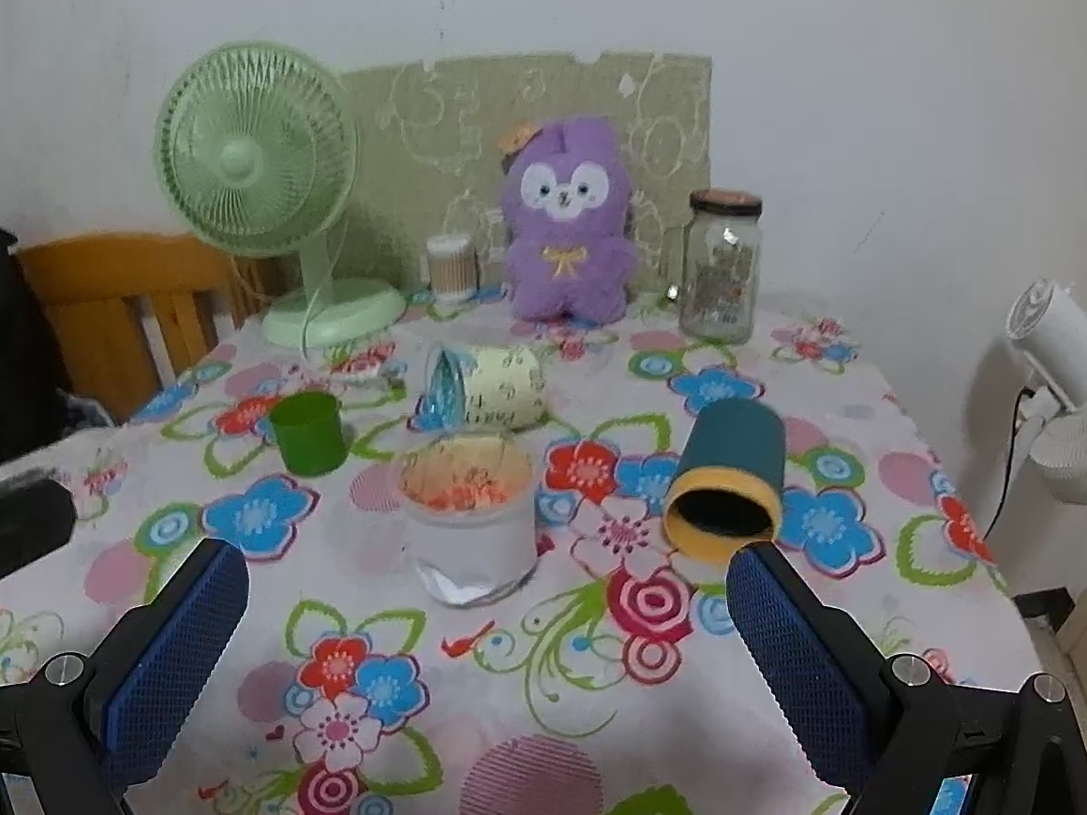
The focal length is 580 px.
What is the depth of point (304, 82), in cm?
45.3
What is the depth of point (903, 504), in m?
0.312
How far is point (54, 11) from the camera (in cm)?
60.5
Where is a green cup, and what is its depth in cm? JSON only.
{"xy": [305, 422], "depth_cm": 41.6}
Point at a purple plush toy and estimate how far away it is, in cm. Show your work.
Location: (566, 189)
Opposite edges: (509, 225), (625, 219)
Size in pixels = sqrt((625 - 509)**2 + (225 - 219)**2) = 116 px
Real size ~ 12.3 cm
Distance = focal length * real size / size in pixels = 580 * 12.3 / 116 = 61.5 cm
